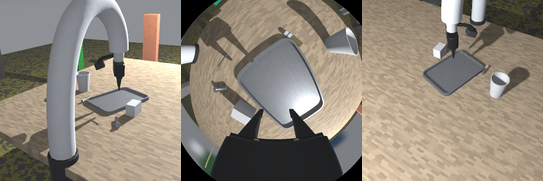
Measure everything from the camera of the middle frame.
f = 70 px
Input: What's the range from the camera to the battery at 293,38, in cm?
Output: Roughly 11.6 centimeters.
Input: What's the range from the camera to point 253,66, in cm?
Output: Roughly 15.3 centimeters.
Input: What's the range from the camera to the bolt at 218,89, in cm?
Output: Roughly 16.4 centimeters.
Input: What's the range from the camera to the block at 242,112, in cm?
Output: Roughly 15.5 centimeters.
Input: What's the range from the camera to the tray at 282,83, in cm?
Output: Roughly 16.6 centimeters.
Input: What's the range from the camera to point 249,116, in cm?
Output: Roughly 15.7 centimeters.
